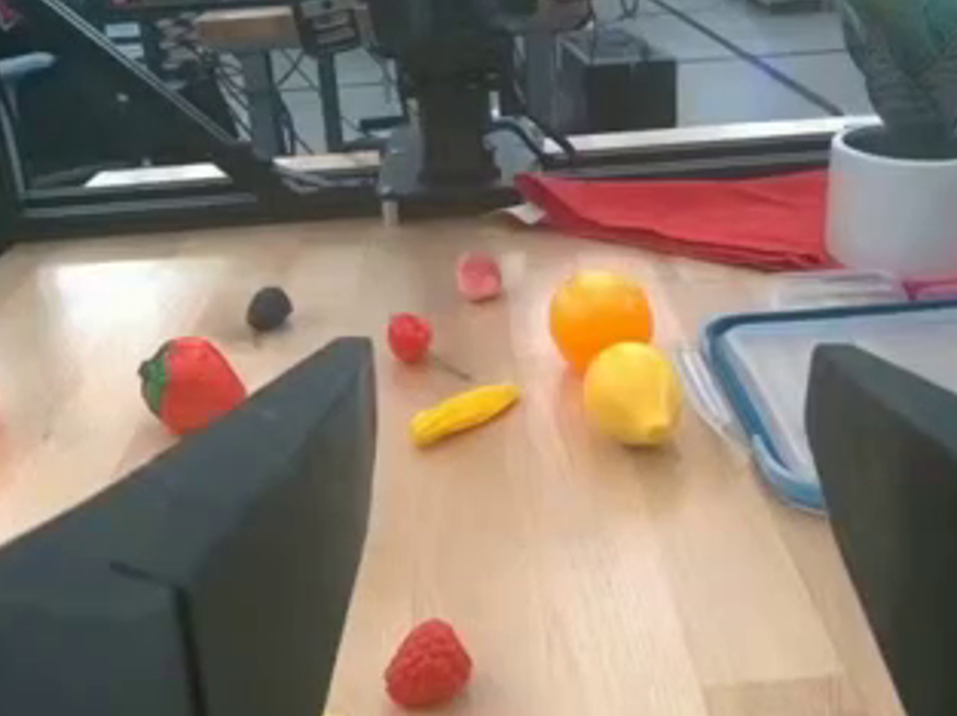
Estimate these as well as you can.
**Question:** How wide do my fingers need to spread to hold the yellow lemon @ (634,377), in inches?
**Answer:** Approx. 1.6 in

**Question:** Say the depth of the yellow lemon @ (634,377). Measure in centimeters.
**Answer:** Approx. 43.4 cm

